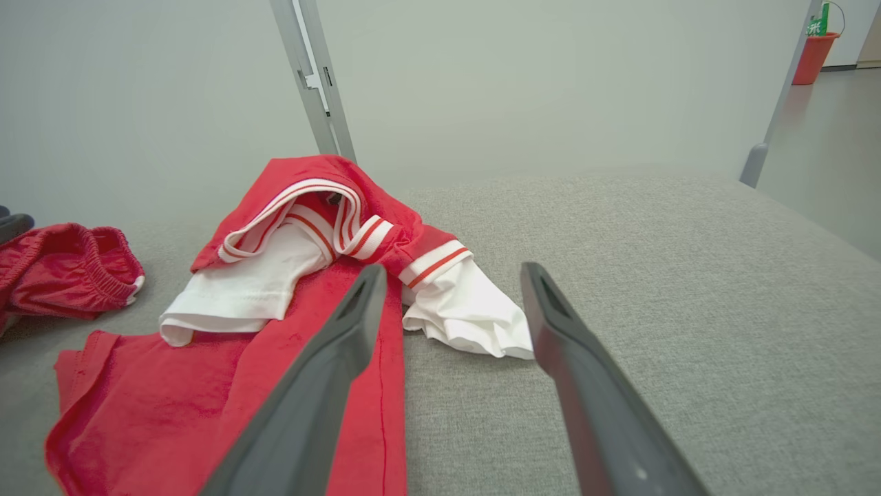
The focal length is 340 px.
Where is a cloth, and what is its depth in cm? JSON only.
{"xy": [71, 271], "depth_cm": 28.2}
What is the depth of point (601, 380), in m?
0.07
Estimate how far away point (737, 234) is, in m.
0.29
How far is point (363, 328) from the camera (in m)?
0.08
